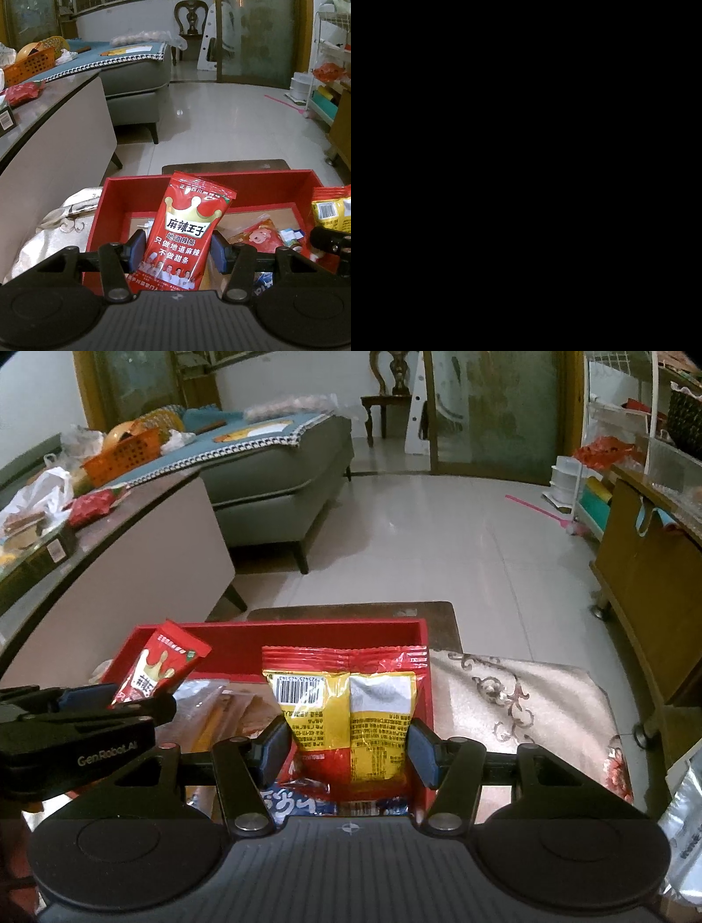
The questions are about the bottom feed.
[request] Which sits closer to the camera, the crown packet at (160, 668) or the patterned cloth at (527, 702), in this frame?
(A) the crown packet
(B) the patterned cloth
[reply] (A)
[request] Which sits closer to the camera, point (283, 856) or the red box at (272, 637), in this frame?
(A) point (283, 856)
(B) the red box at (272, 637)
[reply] (A)
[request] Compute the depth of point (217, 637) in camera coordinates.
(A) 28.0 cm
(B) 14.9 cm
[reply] (A)
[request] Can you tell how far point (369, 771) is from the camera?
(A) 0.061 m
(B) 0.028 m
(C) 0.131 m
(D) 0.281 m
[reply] (C)
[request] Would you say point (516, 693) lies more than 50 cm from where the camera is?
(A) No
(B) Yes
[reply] (A)
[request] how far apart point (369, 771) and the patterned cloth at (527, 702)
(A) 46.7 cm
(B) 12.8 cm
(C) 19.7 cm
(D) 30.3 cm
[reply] (C)
